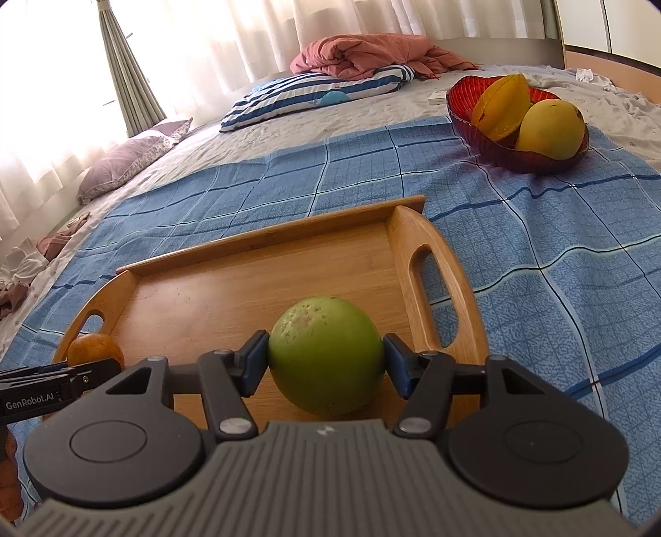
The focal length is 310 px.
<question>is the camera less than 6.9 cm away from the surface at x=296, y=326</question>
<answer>no</answer>
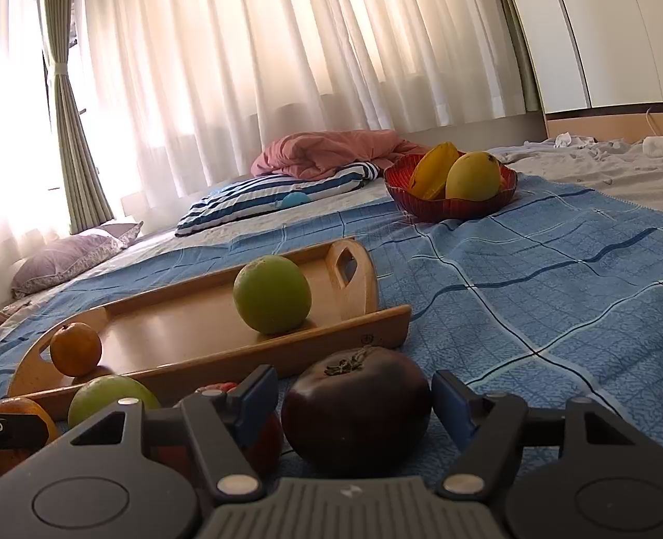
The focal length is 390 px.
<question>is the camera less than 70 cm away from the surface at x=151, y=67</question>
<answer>no</answer>
